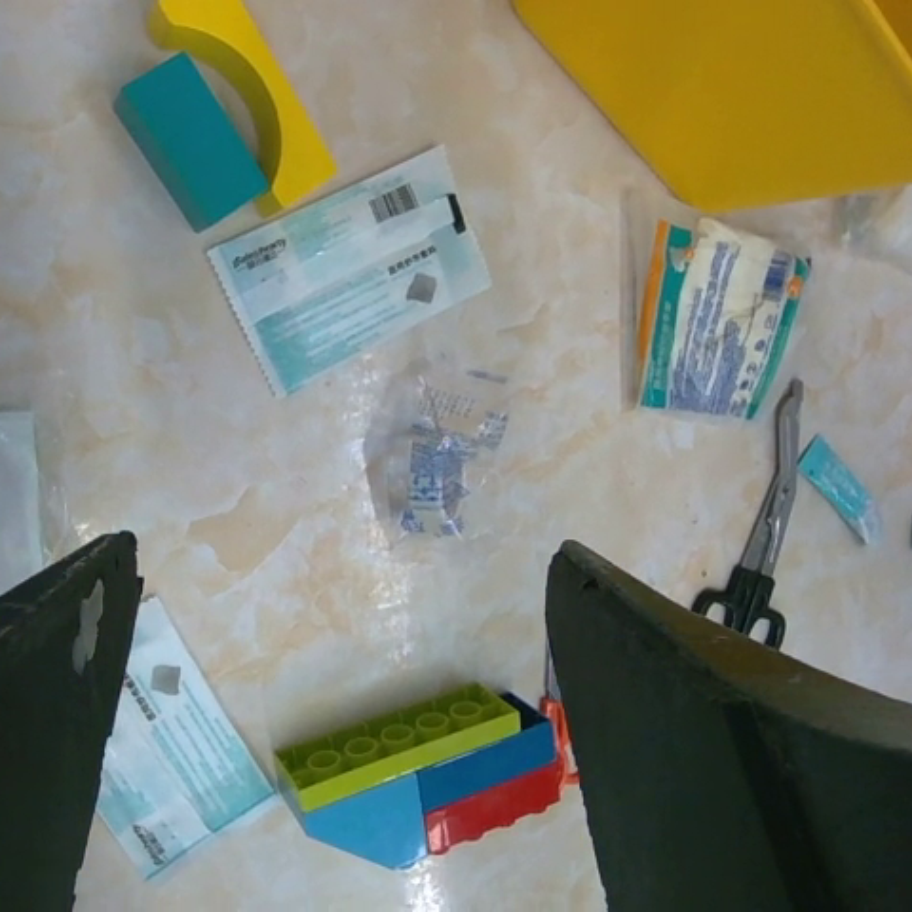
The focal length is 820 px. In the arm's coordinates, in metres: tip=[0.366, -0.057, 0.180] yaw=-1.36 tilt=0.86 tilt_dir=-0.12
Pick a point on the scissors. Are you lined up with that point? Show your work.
Scissors: pixel (743, 597)
Spot straight below the gripper: (177, 479)
Error right in the image ≈ 0.282 m
Error up in the image ≈ -0.069 m
Image right, in the arm's axes = (cos(yaw), sin(yaw)) = (cos(-1.36), sin(-1.36)) = (0.209, -0.978)
Image up, in the arm's axes = (-sin(yaw), cos(yaw)) = (0.978, 0.209)
Move = error right * image right + error up * image up = 0.282 * (0.209, -0.978) + (-0.069) * (0.978, 0.209) = (-0.009, -0.290) m
Target = tip + move = (0.366, -0.057) + (-0.009, -0.290) = (0.357, -0.347) m
Length of the move = sqrt((-0.009)^2 + (-0.290)^2) = 0.290 m
Lined up (within 0.02 m)? 0.290 >= 0.02, so no
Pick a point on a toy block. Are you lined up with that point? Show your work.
Toy block: pixel (171, 114)
Spot straight below the gripper: (177, 479)
Error right in the image ≈ -0.006 m
Error up in the image ≈ 0.120 m
Image right, in the arm's axes = (cos(yaw), sin(yaw)) = (cos(-1.36), sin(-1.36)) = (0.209, -0.978)
Image up, in the arm's axes = (-sin(yaw), cos(yaw)) = (0.978, 0.209)
Move = error right * image right + error up * image up = -0.006 * (0.209, -0.978) + 0.120 * (0.978, 0.209) = (0.116, 0.031) m
Target = tip + move = (0.366, -0.057) + (0.116, 0.031) = (0.482, -0.026) m
Length of the move = sqrt(0.116^2 + 0.031^2) = 0.120 m
Lined up (within 0.02 m)? 0.120 >= 0.02, so no
